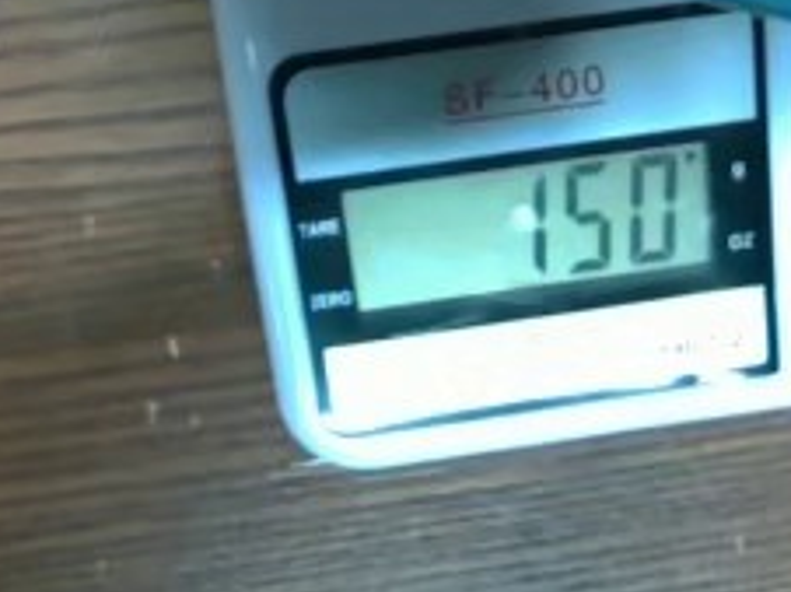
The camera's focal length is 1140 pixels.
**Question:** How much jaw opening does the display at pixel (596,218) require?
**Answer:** 1.8 cm

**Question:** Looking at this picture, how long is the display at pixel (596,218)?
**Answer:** 5.1 cm

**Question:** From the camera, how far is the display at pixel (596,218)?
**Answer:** 16.2 cm

